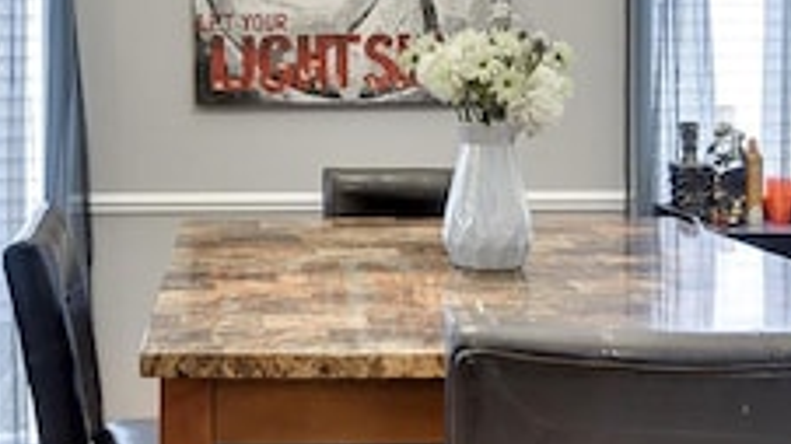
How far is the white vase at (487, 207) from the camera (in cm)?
202.0
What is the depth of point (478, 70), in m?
1.96
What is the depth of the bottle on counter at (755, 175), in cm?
348.8
